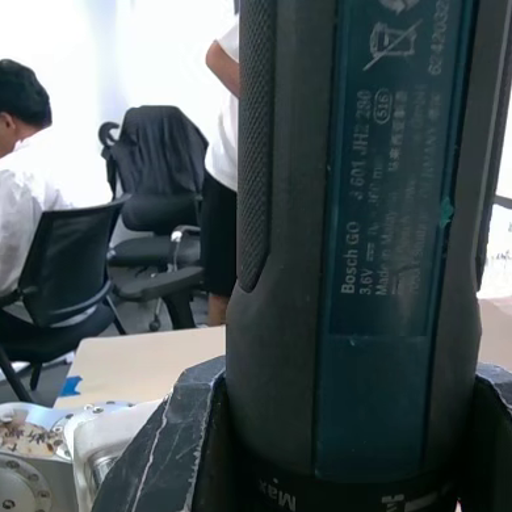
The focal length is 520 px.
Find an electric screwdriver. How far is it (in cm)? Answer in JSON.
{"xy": [376, 99], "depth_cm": 5.7}
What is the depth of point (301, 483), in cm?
7.0
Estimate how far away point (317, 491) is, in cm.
7.0
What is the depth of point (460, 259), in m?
0.063
